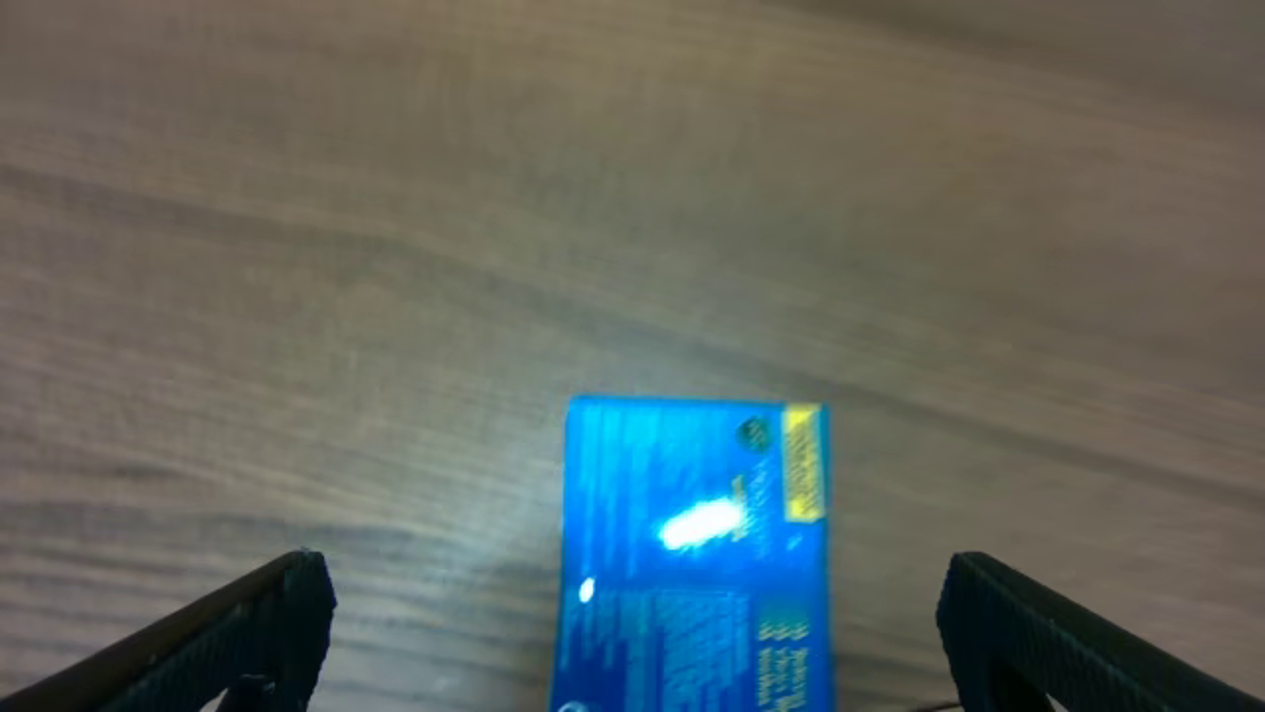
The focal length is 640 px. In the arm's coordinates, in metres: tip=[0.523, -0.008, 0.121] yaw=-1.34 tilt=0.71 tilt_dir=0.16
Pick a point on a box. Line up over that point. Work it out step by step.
Box: at (696, 487)
Where the gripper would land: (606, 564)
Error right in the picture ≈ 0.027 m
Error up in the picture ≈ 0.022 m
Picture right, in the arm's axes = (cos(yaw), sin(yaw)) = (cos(-1.34), sin(-1.34)) = (0.229, -0.973)
Picture up, in the arm's axes = (-sin(yaw), cos(yaw)) = (0.973, 0.229)
Move = error right * picture right + error up * picture up = 0.027 * (0.229, -0.973) + 0.022 * (0.973, 0.229) = (0.028, -0.021) m
Target = tip + move = (0.523, -0.008) + (0.028, -0.021) = (0.551, -0.029) m
Distance to move = sqrt(0.028^2 + (-0.021)^2) = 0.035 m
Lined up before the move (within 0.02 m)? 0.035 >= 0.02, so no
